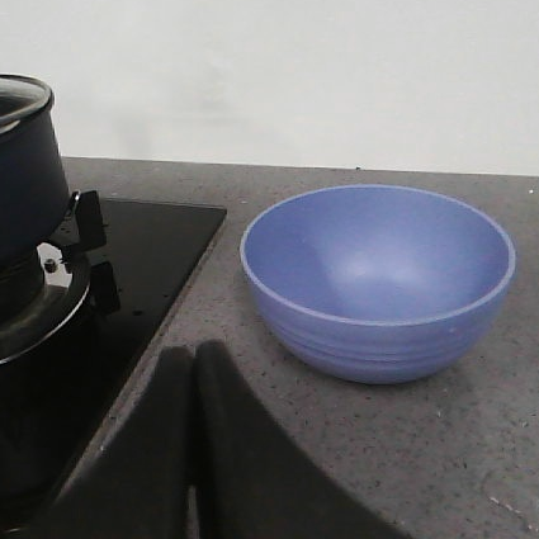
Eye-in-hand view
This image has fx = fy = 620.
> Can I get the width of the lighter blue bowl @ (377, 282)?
127 mm
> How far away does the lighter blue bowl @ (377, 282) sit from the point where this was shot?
416 mm
